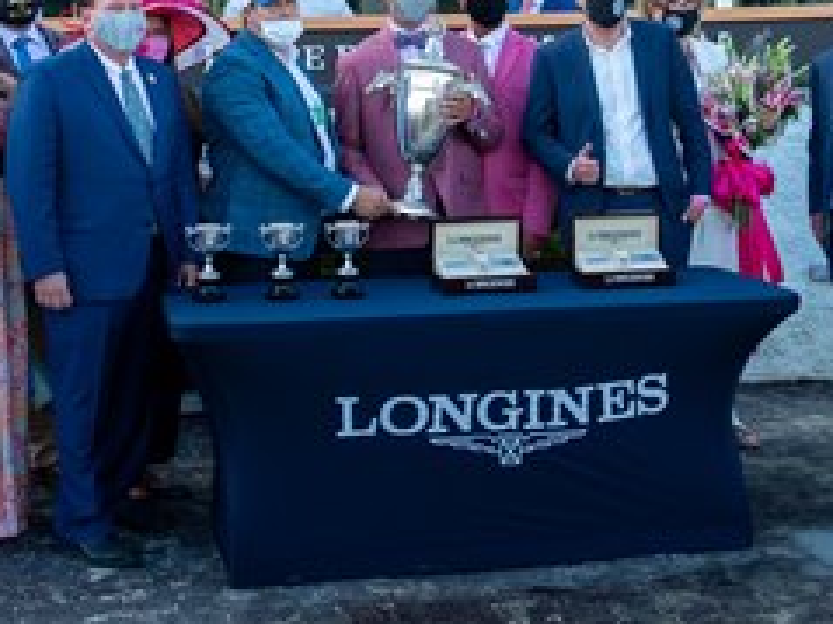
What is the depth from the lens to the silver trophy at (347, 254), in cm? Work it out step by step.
Edge pixels: (346, 218), (346, 299)
Real size parallel to the image plane: about 23.8 cm
Apparent size = 299 - 218 = 81 px
Focal length: about 1510 px
Distance from the camera = focal length * real size / apparent size = 1510 * 23.8 / 81 = 443.7 cm
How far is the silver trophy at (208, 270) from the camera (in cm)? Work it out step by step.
Edge pixels: (208, 222), (208, 302)
Real size parallel to the image plane: about 23.3 cm
Apparent size = 302 - 222 = 80 px
Distance from the camera = focal length * real size / apparent size = 1510 * 23.3 / 80 = 439.8 cm
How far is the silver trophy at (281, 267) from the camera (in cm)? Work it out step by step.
Edge pixels: (281, 221), (281, 300)
Real size parallel to the image plane: about 23.1 cm
Apparent size = 300 - 221 = 79 px
Distance from the camera = focal length * real size / apparent size = 1510 * 23.1 / 79 = 441.5 cm
